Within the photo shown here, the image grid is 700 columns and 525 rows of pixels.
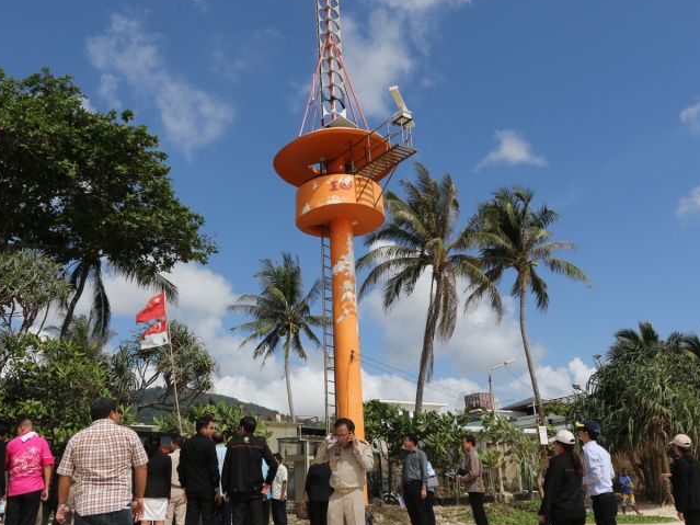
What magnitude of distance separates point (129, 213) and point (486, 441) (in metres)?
14.0

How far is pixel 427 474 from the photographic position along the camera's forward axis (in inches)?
430

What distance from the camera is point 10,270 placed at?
18.3 m

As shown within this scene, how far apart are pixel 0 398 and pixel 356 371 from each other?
320 inches

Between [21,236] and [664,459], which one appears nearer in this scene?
[664,459]

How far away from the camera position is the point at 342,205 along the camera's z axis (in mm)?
15583

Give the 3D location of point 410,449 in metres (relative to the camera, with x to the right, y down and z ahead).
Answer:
(0.98, 3.07, 10.89)

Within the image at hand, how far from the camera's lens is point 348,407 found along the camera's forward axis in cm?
1514

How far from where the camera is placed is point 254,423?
8.25 m

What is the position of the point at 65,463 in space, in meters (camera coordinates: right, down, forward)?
(-2.14, 1.51, 4.87)

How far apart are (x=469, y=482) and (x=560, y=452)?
408cm

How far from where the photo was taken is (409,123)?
1546 centimetres

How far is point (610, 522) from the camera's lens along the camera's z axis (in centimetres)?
727

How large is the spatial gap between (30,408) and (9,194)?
10.7 m

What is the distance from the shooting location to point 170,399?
3049 centimetres

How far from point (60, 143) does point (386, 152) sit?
11.9 m

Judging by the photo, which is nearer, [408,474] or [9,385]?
[408,474]

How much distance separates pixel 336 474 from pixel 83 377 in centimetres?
1110

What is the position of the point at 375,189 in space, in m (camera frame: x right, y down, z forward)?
(0.62, -1.81, 16.31)

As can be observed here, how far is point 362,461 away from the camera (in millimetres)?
6893

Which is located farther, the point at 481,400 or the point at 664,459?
the point at 481,400

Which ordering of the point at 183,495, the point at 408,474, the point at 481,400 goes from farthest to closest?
the point at 481,400 → the point at 408,474 → the point at 183,495

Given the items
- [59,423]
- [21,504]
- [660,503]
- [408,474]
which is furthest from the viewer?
[660,503]
